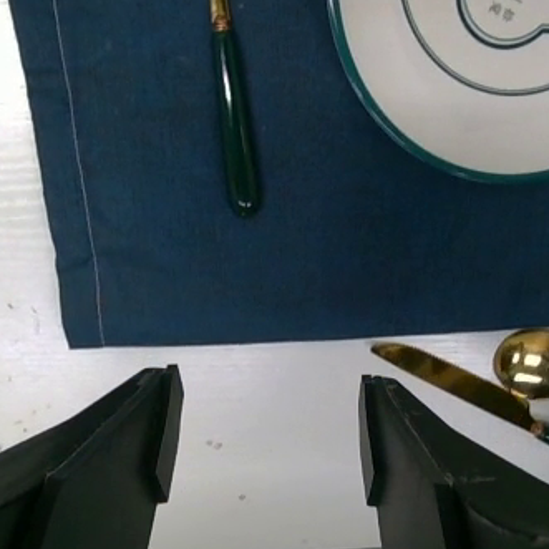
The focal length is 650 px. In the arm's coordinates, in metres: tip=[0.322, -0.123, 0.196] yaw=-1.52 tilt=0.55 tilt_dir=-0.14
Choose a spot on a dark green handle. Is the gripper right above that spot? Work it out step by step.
Dark green handle: at (238, 151)
Going straight down, the gripper lands at: (239, 224)
Gap right in the picture: about 0.000 m
Gap up in the picture: about 0.035 m
Picture right, in the arm's axes = (cos(yaw), sin(yaw)) = (cos(-1.52), sin(-1.52)) = (0.051, -0.999)
Picture up, in the arm's axes = (-sin(yaw), cos(yaw)) = (0.999, 0.051)
Move = gap right * picture right + gap up * picture up = 0.000 * (0.051, -0.999) + 0.035 * (0.999, 0.051) = (0.035, 0.002) m
New position = tip + move = (0.322, -0.123) + (0.035, 0.002) = (0.357, -0.121) m
Length of the move = sqrt(0.035^2 + 0.002^2) = 0.035 m
Lined up (within 0.02 m)? 0.035 >= 0.02, so no
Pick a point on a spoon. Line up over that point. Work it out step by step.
Spoon: at (536, 362)
Going straight down, the gripper lands at: (239, 224)
Gap right in the picture: about 0.162 m
Gap up in the picture: about -0.079 m
Picture right, in the arm's axes = (cos(yaw), sin(yaw)) = (cos(-1.52), sin(-1.52)) = (0.051, -0.999)
Picture up, in the arm's axes = (-sin(yaw), cos(yaw)) = (0.999, 0.051)
Move = gap right * picture right + gap up * picture up = 0.162 * (0.051, -0.999) + (-0.079) * (0.999, 0.051) = (-0.071, -0.166) m
New position = tip + move = (0.322, -0.123) + (-0.071, -0.166) = (0.251, -0.289) m
Length of the move = sqrt((-0.071)^2 + (-0.166)^2) = 0.181 m
Lined up already (within 0.02 m)? 0.181 >= 0.02, so no
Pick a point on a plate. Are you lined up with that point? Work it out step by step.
Plate: at (511, 42)
Going straight down, the gripper lands at: (239, 224)
Gap right in the picture: about 0.125 m
Gap up in the picture: about 0.084 m
Picture right, in the arm's axes = (cos(yaw), sin(yaw)) = (cos(-1.52), sin(-1.52)) = (0.051, -0.999)
Picture up, in the arm's axes = (-sin(yaw), cos(yaw)) = (0.999, 0.051)
Move = gap right * picture right + gap up * picture up = 0.125 * (0.051, -0.999) + 0.084 * (0.999, 0.051) = (0.090, -0.121) m
New position = tip + move = (0.322, -0.123) + (0.090, -0.121) = (0.412, -0.244) m
Length of the move = sqrt(0.090^2 + (-0.121)^2) = 0.151 m
Lined up (within 0.02 m)? 0.151 >= 0.02, so no
